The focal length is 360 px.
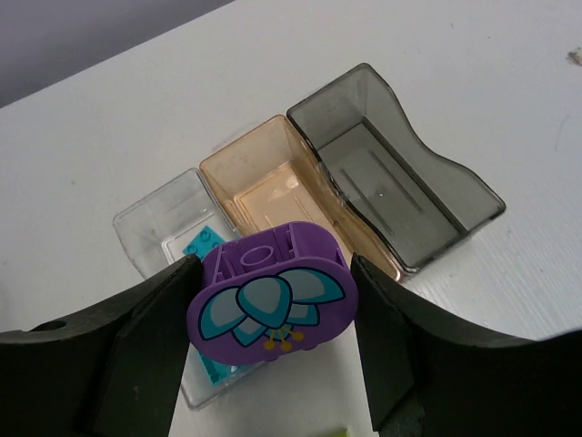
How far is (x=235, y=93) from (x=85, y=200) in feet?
0.65

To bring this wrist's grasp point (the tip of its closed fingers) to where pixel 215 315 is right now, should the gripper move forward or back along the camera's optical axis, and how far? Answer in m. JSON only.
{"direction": "back", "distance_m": 0.031}

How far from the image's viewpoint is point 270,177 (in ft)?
1.12

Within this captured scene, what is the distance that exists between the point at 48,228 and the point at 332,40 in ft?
1.20

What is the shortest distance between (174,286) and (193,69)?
0.36 metres

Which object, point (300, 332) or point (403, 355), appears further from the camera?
point (300, 332)

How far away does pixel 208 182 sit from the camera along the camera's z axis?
0.904 ft

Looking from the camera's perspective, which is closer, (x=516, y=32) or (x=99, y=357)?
(x=99, y=357)

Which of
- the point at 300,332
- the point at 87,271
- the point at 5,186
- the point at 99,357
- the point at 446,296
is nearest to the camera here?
the point at 99,357

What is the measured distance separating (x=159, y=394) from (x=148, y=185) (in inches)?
11.81

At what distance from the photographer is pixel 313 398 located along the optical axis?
0.895 feet

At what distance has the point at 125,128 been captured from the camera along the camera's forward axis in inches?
15.69

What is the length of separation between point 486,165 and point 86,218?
390mm

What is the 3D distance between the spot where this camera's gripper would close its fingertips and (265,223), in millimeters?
179

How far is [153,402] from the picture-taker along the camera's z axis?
3.83 inches

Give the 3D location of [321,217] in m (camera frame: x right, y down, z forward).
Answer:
(0.027, -0.006, 0.320)

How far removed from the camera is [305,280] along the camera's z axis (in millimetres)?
118

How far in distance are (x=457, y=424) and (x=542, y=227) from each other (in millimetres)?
284

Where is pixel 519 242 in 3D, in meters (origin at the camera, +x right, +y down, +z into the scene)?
(0.184, 0.015, 0.284)

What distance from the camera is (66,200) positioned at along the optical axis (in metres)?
0.38

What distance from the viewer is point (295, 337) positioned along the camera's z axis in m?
0.12

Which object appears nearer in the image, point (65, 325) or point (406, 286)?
point (65, 325)

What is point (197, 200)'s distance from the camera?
32.1 cm

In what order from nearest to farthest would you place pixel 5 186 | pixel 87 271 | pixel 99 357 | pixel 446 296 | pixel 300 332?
pixel 99 357, pixel 300 332, pixel 446 296, pixel 87 271, pixel 5 186

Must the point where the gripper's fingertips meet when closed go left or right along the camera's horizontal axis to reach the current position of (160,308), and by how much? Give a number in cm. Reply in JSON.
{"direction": "left", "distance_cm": 3.1}

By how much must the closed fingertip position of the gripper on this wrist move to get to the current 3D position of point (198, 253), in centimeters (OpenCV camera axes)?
(-7.3, 0.9, 15.5)

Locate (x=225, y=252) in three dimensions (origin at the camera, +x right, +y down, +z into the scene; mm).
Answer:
(-25, 11, 137)
